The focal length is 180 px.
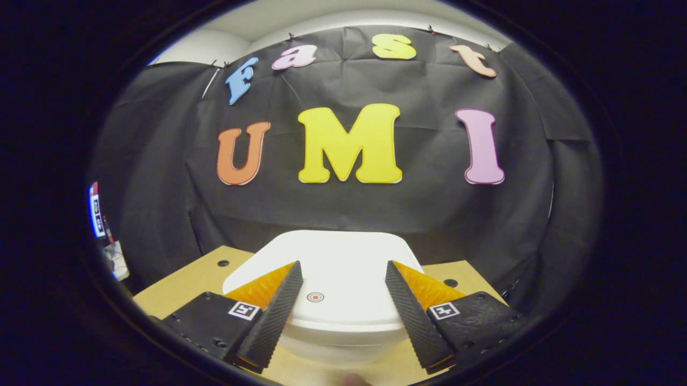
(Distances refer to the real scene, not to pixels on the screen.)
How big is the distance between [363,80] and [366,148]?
31.7cm

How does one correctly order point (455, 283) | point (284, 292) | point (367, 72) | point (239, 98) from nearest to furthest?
point (284, 292)
point (455, 283)
point (367, 72)
point (239, 98)

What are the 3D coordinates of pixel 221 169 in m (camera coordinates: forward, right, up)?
(0.635, -0.587, 0.163)

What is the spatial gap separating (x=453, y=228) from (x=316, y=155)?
0.556m

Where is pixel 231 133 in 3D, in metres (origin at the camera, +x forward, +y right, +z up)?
(0.612, -0.537, 0.350)

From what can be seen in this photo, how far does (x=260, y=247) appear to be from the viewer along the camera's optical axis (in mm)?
660

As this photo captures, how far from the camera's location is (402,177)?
0.519m

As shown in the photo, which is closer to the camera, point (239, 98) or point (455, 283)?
point (455, 283)

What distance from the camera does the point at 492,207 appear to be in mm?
448

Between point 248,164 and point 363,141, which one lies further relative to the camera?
point 248,164

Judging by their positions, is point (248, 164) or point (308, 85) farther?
point (248, 164)

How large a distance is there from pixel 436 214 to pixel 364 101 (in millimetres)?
500

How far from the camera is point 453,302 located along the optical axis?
0.065 m

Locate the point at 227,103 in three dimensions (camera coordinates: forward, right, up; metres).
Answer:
(0.599, -0.636, 0.585)

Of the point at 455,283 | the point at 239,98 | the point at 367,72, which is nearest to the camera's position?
the point at 455,283

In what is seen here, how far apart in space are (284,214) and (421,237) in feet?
1.651

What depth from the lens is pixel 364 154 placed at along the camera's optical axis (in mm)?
533

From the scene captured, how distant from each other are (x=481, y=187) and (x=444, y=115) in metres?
0.303

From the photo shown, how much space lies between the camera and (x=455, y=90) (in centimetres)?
40.5

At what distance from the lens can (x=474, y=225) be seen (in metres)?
0.488

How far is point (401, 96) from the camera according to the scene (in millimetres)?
472

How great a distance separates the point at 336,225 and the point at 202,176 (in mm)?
756

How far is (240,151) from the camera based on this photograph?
0.612 metres
